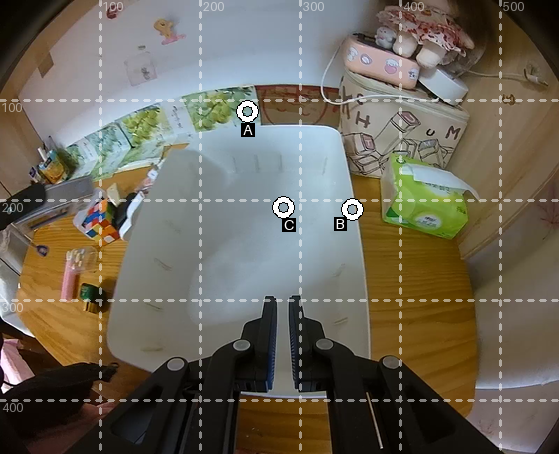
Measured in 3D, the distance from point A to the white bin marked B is 13.1 inches.
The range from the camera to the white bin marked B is 7.8 inches.
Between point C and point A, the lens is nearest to point C.
